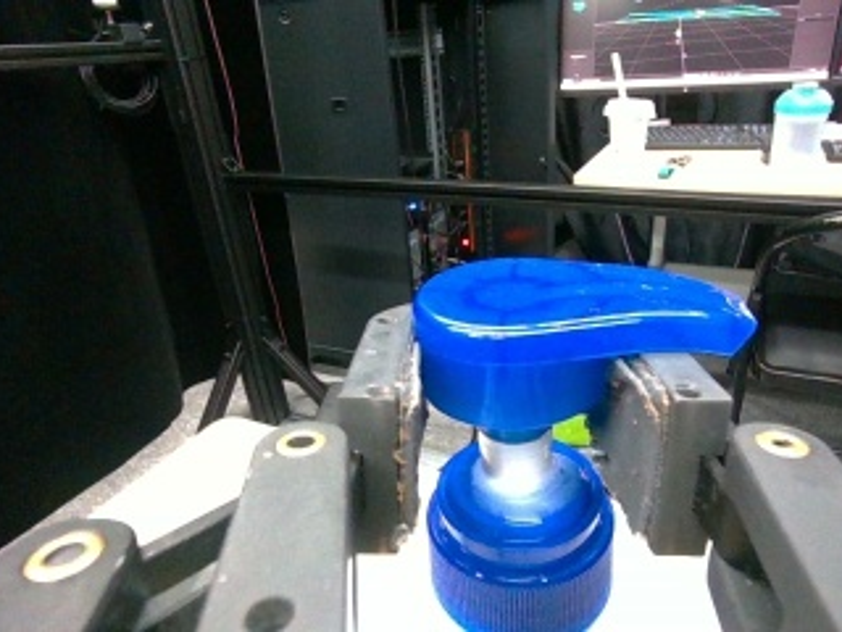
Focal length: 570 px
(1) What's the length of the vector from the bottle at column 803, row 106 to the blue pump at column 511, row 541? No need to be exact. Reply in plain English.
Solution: Just about 113 centimetres.
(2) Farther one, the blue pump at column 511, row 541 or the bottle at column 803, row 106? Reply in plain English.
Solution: The bottle is deeper.
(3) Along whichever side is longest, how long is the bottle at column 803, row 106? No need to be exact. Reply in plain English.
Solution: About 14 centimetres, I think.
